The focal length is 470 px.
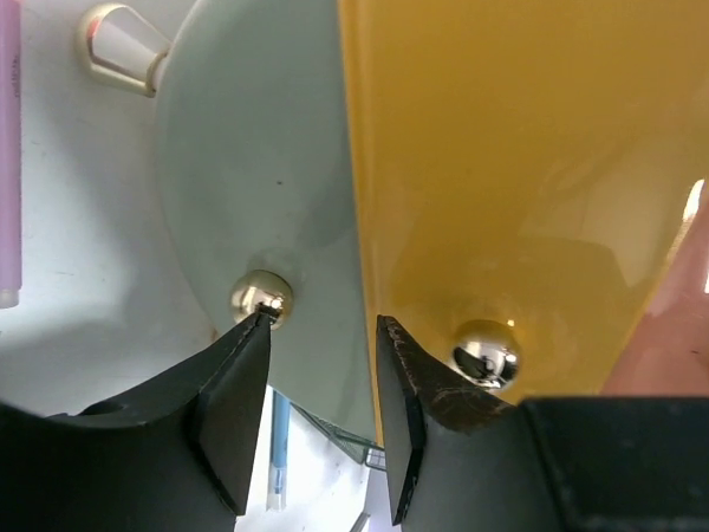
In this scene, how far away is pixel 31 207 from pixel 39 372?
54 mm

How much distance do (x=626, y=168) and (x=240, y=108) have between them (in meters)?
0.094

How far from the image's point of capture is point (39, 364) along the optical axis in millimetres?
146

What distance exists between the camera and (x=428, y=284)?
5.58 inches

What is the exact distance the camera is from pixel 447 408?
7.4 centimetres

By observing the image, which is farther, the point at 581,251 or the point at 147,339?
the point at 147,339

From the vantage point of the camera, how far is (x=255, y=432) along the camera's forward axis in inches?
4.84

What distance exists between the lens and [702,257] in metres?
0.115

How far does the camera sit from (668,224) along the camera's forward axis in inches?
4.42

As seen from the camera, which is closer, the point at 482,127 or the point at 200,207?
the point at 482,127

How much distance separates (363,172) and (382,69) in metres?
0.027

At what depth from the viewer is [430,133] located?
11.2cm

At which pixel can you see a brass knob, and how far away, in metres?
[261,297], 0.160 metres

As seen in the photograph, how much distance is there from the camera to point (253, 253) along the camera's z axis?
156 millimetres

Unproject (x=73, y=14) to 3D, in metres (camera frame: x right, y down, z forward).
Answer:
(-0.087, -0.078, 0.140)

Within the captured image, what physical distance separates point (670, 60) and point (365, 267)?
88mm

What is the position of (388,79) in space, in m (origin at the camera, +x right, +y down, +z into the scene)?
(0.008, -0.042, 0.106)

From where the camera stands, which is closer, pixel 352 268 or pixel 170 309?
pixel 352 268
